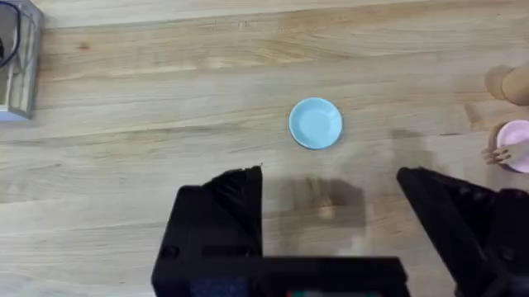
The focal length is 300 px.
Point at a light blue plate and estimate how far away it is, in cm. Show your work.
Location: (315, 120)
Opposite edges: (289, 123), (341, 123)
Span in the image = 341 - 289 = 52 px
True span ≈ 7.8 cm
Distance = focal length × true span / span in the image = 300 × 7.8 / 52 = 45.0 cm
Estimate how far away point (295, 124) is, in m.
0.455
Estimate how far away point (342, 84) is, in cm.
47.5
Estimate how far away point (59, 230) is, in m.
0.432
